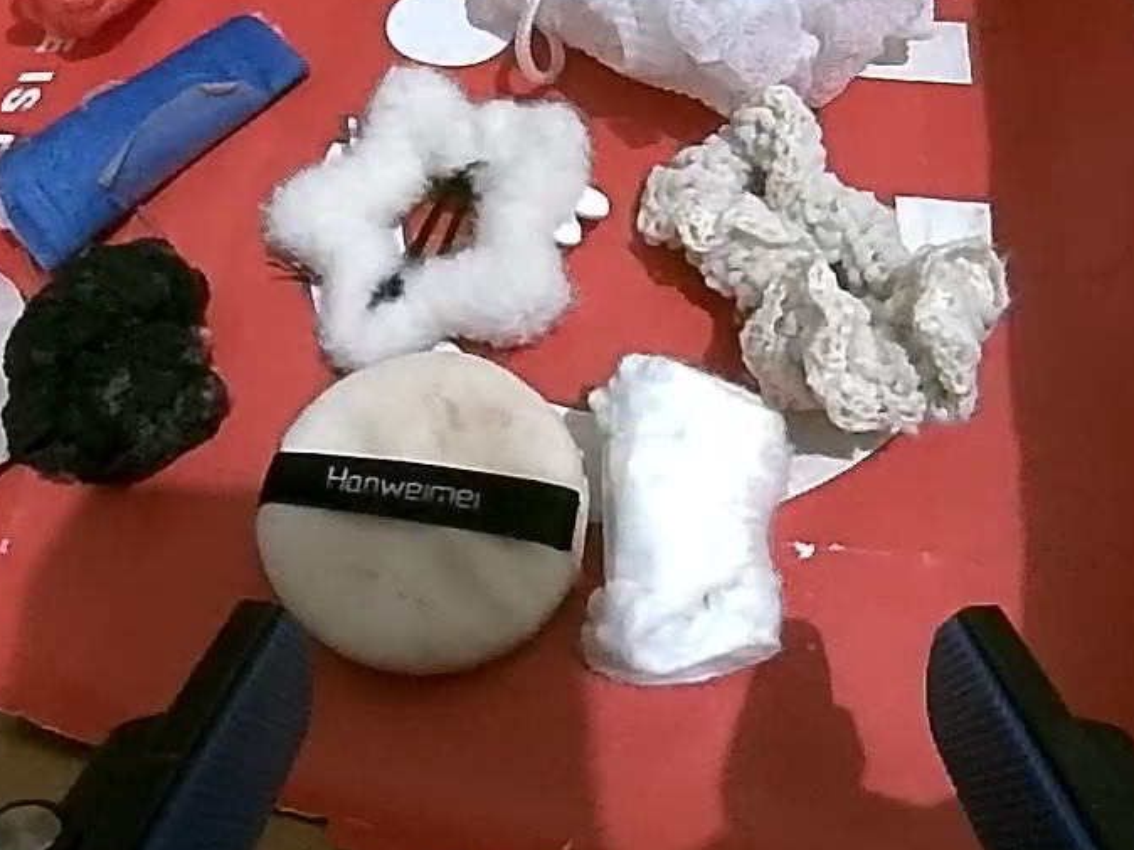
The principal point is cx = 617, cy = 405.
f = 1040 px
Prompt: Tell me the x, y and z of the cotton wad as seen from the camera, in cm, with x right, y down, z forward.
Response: [1.0, 2.5, 14.9]

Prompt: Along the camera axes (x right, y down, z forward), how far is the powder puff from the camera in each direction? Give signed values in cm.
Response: [-2.9, 2.7, 15.7]

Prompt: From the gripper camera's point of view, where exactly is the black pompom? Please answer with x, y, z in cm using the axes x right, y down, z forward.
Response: [-8.5, 0.4, 16.2]

